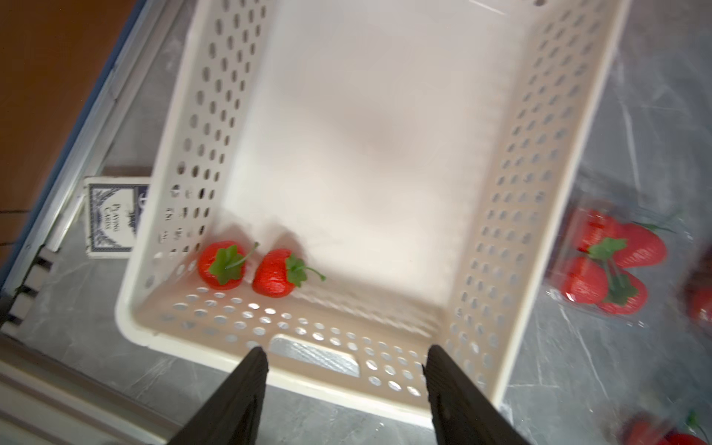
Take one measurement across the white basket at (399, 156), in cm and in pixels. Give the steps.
Real size ≈ 25.4 cm
Edge pixels: (167, 116), (558, 222)
Size in pixels = sqrt((558 - 167)^2 + (222 - 116)^2) = 405 px
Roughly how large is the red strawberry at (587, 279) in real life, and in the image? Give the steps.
Real size ≈ 3.5 cm
Edge pixels: (579, 302), (594, 263)
Size in pixels = sqrt((594 - 579)^2 + (302 - 263)^2) = 42 px
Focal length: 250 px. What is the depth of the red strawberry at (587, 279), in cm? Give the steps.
Distance from the camera = focal length * real size / size in pixels = 250 * 3.5 / 42 = 20.8 cm
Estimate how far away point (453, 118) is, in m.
0.239
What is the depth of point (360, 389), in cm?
17.1
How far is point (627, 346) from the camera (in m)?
0.262
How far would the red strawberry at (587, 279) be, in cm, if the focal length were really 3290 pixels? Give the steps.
Distance from the camera = focal length * real size / size in pixels = 3290 * 3.5 / 42 = 274.2 cm
